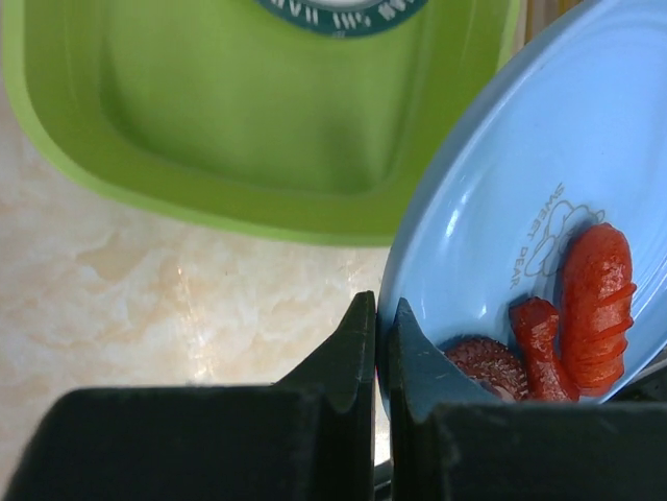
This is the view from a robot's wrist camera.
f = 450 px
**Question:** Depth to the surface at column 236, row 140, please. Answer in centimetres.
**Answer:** 33.1 centimetres

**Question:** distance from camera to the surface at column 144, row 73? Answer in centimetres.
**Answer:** 30.5 centimetres

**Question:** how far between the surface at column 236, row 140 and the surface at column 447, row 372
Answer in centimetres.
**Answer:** 28.2 centimetres

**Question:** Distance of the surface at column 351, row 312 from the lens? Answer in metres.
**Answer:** 0.126 metres

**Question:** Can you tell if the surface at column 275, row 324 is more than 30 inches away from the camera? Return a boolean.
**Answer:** false

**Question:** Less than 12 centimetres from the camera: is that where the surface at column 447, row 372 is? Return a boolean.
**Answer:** true

